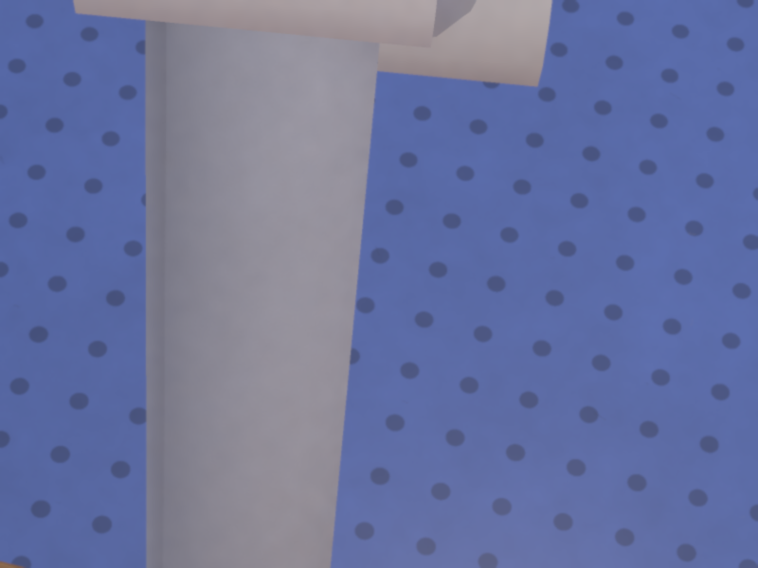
<question>Tell me the distance between the camera and the spot at pixel <564, 545>.</question>
<answer>2.12 m</answer>
<question>So how far away from us is the spot at pixel <406, 253> in this picture?</question>
<answer>2.26 m</answer>
<question>Is the distance from the camera to the spot at pixel <149, 517> greater than the distance to the spot at pixel <393, 562>?</question>
<answer>nope</answer>
<question>If I drew a straight line from the spot at pixel <393, 562> to the spot at pixel <564, 545>, how long would it be?</question>
<answer>0.14 m</answer>
<question>is the camera less than 1.5 m away from the spot at pixel <134, 280></question>
<answer>nope</answer>
<question>Is the spot at pixel <225, 307> in excess of 0.3 m from the lens?</question>
<answer>yep</answer>
<question>What's the z-distance of the spot at pixel <426, 79> from the camera?</question>
<answer>2.35 m</answer>
